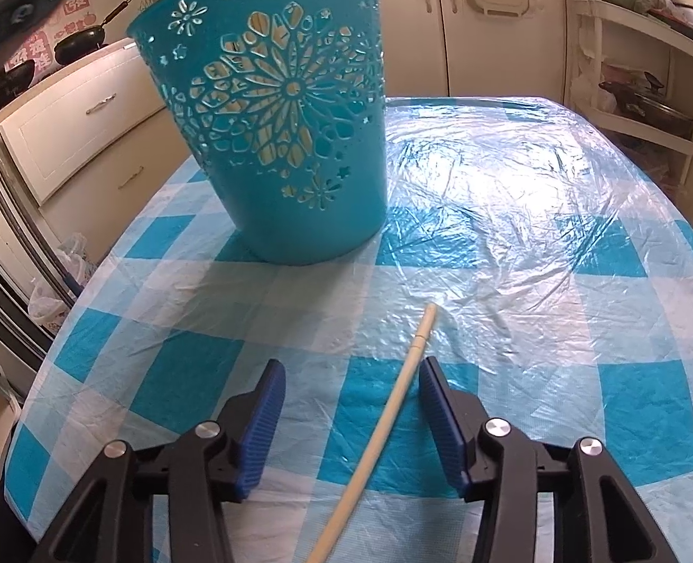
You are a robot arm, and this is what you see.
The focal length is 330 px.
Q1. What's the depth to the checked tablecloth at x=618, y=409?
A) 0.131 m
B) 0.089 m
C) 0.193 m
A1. B) 0.089 m

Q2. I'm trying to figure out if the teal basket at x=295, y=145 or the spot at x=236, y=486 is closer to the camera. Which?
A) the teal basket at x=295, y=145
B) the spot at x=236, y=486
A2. B) the spot at x=236, y=486

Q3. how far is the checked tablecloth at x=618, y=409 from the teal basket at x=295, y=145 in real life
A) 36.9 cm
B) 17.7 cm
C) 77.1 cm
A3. B) 17.7 cm

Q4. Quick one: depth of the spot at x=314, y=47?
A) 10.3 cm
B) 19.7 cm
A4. A) 10.3 cm

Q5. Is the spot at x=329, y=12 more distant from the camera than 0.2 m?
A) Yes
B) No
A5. B) No

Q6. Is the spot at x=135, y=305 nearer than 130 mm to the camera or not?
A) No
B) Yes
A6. A) No

